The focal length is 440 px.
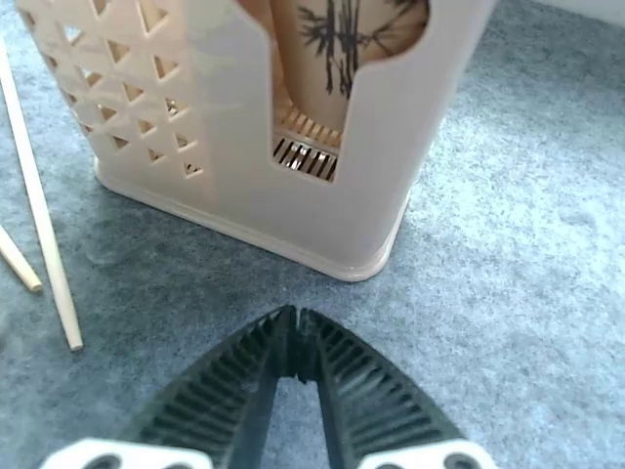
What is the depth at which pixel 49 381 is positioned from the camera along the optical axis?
0.505 feet

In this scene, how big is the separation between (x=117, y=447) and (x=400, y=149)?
0.10m

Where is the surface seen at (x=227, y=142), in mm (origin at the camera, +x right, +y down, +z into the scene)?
(-32, -31, 147)

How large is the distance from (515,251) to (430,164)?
0.06m

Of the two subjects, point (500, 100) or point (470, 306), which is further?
point (500, 100)

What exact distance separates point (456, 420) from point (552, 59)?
0.837ft

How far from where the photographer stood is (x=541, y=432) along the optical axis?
6.43 inches

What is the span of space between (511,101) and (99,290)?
24.7cm

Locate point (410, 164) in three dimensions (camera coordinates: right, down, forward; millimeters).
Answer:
(26, -21, 133)

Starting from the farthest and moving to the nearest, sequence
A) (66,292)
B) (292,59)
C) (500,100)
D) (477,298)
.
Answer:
1. (500,100)
2. (477,298)
3. (66,292)
4. (292,59)

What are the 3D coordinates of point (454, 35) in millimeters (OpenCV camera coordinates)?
(28, -42, 94)

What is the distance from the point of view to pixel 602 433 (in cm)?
16.5

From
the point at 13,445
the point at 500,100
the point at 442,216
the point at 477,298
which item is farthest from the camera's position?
the point at 500,100

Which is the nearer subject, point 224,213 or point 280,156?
point 280,156

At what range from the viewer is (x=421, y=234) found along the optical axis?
207 millimetres

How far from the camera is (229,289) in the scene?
180mm

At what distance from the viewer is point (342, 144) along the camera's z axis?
0.13 meters

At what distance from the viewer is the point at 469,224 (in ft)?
0.70

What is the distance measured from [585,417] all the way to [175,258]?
17.4 cm

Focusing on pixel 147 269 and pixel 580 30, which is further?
pixel 580 30

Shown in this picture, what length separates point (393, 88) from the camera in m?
0.11

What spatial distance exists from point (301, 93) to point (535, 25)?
0.27m

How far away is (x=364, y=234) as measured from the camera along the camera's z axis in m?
0.17
